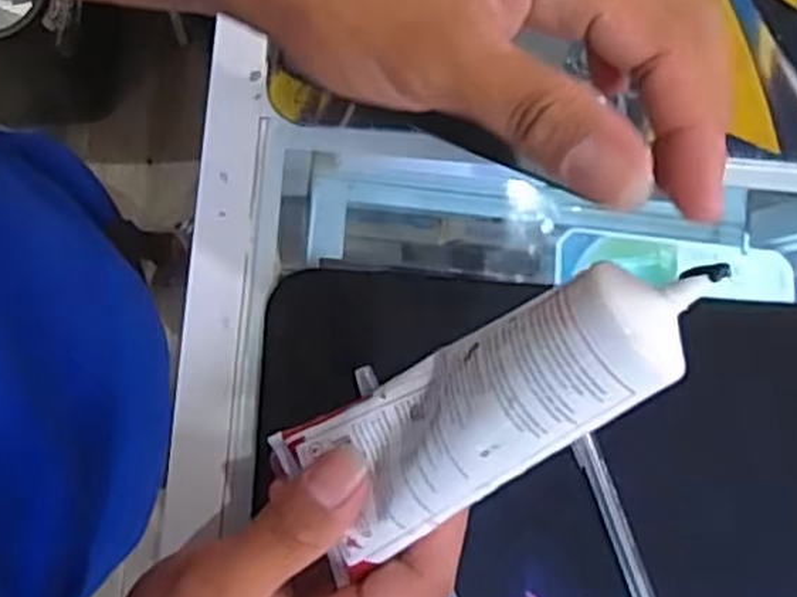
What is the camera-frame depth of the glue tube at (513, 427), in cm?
25.7
